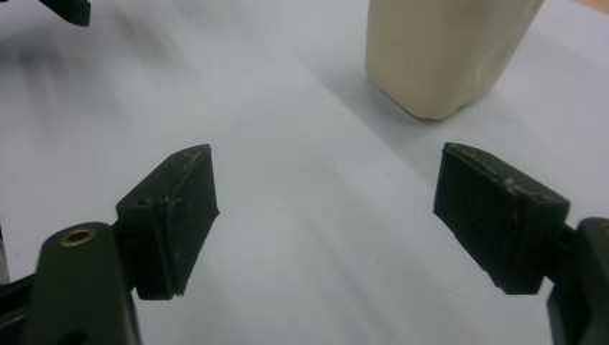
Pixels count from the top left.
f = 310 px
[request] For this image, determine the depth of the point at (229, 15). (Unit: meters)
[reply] 0.327 m.
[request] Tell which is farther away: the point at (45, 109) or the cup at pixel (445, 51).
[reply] The point at (45, 109).
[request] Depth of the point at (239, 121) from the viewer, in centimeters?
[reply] 24.6 cm.
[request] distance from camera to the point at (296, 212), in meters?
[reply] 0.199 m.
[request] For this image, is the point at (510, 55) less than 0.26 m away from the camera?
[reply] Yes.
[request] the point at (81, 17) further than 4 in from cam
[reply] Yes.
